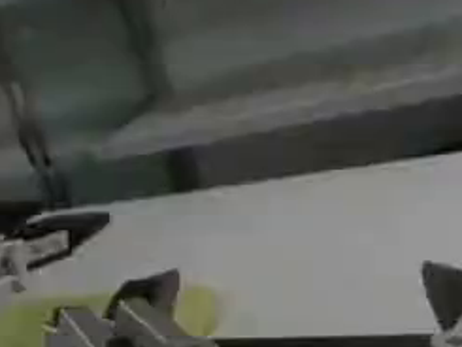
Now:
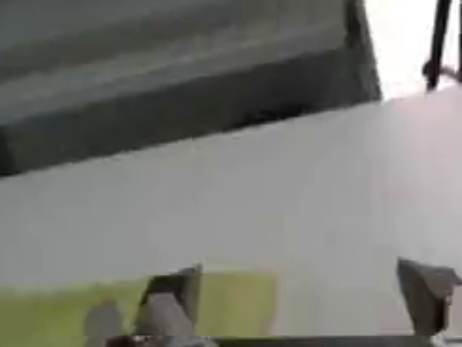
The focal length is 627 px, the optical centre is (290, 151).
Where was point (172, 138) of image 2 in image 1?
[353, 166]
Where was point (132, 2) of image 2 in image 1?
[324, 34]
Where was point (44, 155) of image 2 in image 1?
[230, 176]
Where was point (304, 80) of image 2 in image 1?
out of view
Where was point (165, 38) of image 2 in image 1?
[357, 68]
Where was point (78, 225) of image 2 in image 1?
[311, 232]
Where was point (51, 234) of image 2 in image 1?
[286, 239]
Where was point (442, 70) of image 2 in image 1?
out of view
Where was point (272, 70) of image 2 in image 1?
[459, 103]
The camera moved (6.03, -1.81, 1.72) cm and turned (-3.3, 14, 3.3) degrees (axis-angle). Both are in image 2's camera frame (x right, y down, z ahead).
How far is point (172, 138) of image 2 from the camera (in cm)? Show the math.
In image 1: (353, 166)
Lens distortion: small
Corrected for the turn = (353, 166) rotated by (3.3, -14, -3.3) degrees = (199, 130)
Shift in x = 199 − 172 = 27 px
Pixels from centre = 199 − 290 = -91 px
Depth = (focal length × move right − pixels from centre × move ahead) / shift = (627 × 6.03 − (-91) × 1.72) / 27 = (3780.81 − (-156.52)) / 27 = 3937.33 / 27 = 145.8 cm
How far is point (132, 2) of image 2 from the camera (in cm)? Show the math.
In image 1: (324, 34)
Lens distortion: small
Corrected for the turn = (324, 34) rotated by (3.3, -14, -3.3) degrees = (161, -4)
Shift in x = 161 − 132 = 29 px
Pixels from centre = 161 − 290 = -129 px
Depth = (focal length × move right − pixels from centre × move ahead) / shift = (627 × 6.03 − (-129) × 1.72) / 29 = (3780.81 − (-221.88)) / 29 = 4002.69 / 29 = 138.0 cm
